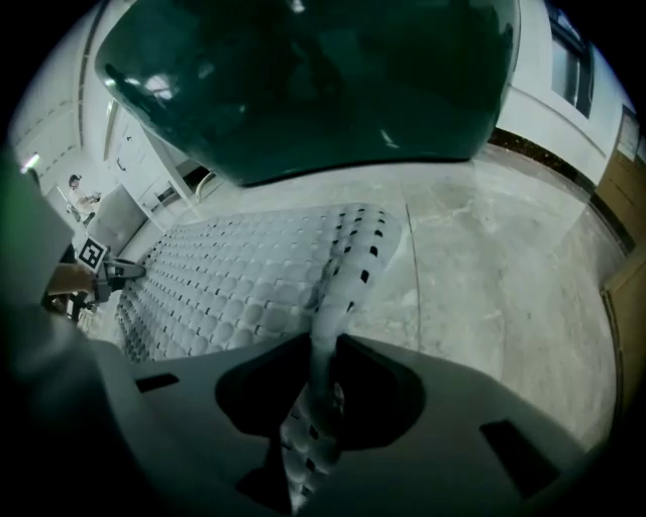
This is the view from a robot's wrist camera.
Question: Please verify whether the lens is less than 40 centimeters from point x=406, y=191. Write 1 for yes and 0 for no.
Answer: 1

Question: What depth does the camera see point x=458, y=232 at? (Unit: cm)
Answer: Close to 15.3 centimeters.

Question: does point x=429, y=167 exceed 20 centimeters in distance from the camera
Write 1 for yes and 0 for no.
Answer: 1

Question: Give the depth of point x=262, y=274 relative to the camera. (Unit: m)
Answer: It's roughly 0.174 meters from the lens.

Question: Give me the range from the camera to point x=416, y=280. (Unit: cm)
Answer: The camera is 13.3 centimeters from point x=416, y=280.

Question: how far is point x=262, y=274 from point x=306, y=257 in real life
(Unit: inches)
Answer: Around 2.2 inches, point to point.

